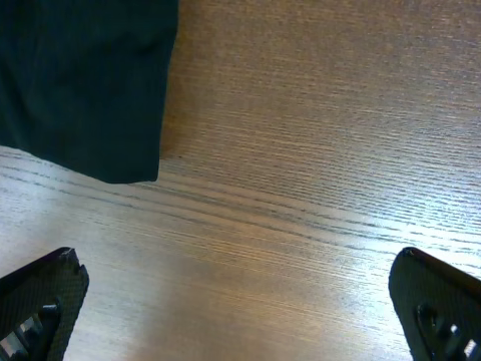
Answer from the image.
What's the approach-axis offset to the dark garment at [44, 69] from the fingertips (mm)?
The dark garment at [44, 69]: 129 mm.

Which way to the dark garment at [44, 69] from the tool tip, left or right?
Looks like left.

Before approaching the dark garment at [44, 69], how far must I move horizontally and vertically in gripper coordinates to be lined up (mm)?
It's 115 mm left and 51 mm up in the gripper's frame.

